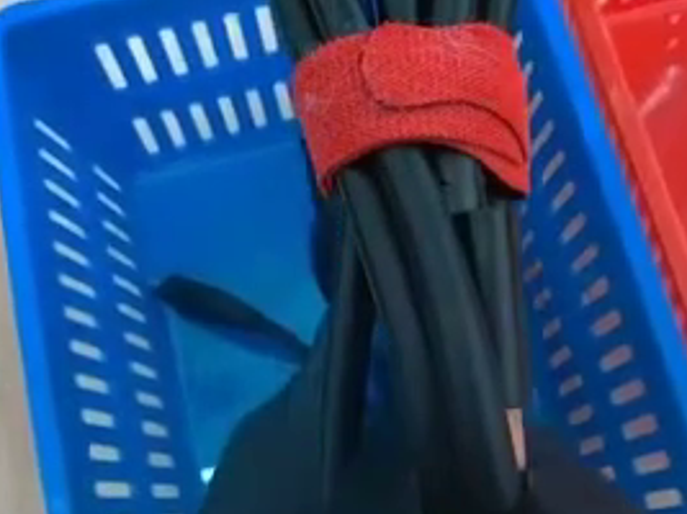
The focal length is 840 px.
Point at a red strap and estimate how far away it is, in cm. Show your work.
Pixel: (410, 104)
Endpoints: (297, 107), (526, 107)
Span in pixels = 526 - 297 = 229 px
Real span ≈ 2.6 cm
Distance from the camera = focal length * real span / span in pixels = 840 * 2.6 / 229 = 9.5 cm
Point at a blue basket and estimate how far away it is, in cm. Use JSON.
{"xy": [111, 314], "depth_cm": 18.1}
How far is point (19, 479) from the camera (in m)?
0.201
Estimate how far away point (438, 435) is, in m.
0.086
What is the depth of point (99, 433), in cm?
16.0
